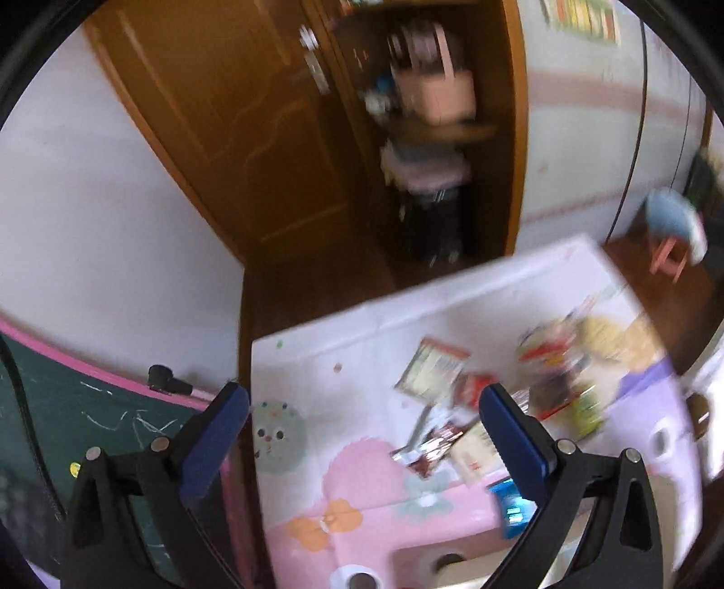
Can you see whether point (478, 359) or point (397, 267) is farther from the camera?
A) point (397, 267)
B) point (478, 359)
A
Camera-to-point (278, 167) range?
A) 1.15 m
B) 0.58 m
A
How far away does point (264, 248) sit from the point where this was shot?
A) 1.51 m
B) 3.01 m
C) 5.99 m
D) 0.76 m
A
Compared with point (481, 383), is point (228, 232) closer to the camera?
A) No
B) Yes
A
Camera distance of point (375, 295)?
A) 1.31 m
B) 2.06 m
A
